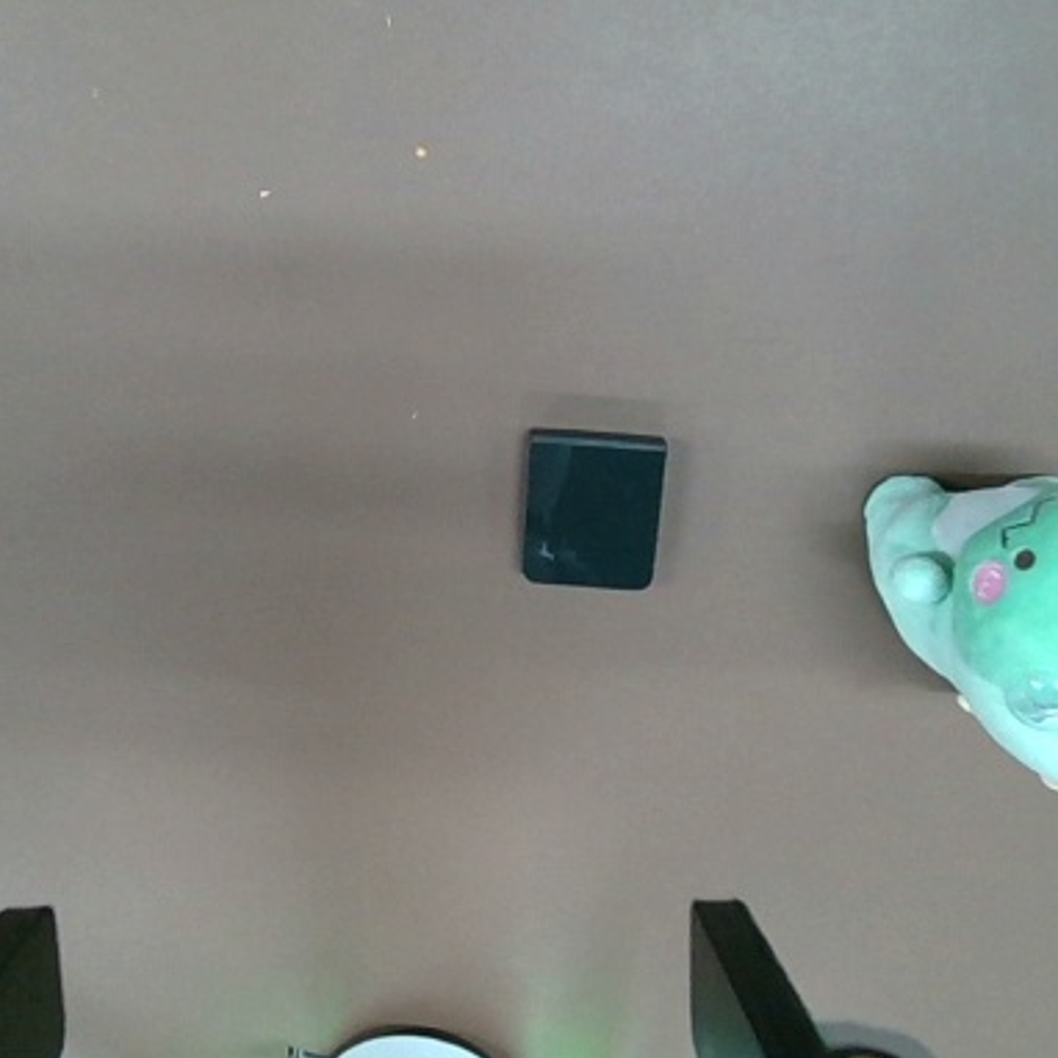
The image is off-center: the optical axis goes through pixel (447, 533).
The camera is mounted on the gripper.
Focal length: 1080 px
**Question:** Where would the small black phone be in the camera's coordinate system (x right, y down, z forward)? Give x, y, z in metres.
**Answer:** [0.080, -0.015, 0.573]

